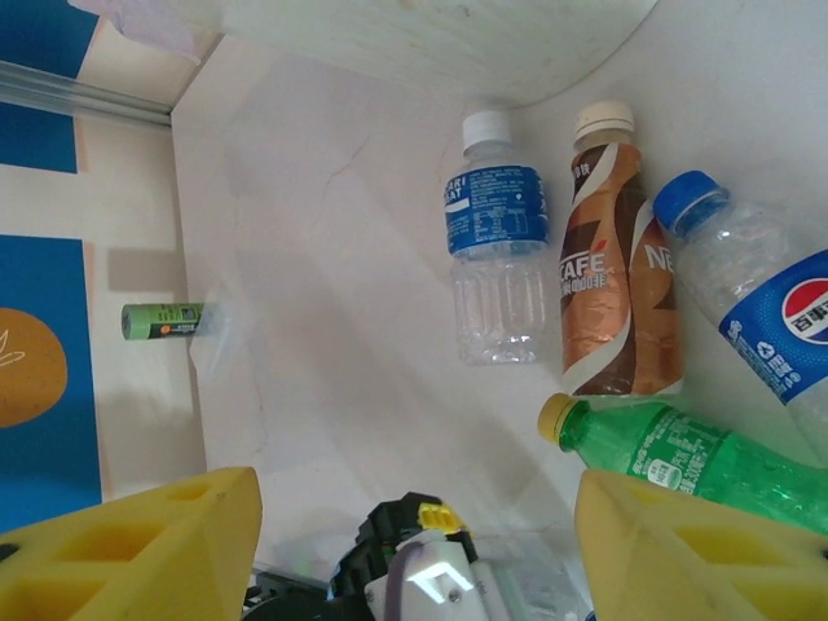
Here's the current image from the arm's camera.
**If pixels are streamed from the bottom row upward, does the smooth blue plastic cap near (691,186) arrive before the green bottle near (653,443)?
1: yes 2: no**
2

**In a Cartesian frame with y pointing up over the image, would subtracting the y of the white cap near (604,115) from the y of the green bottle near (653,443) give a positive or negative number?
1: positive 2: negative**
2

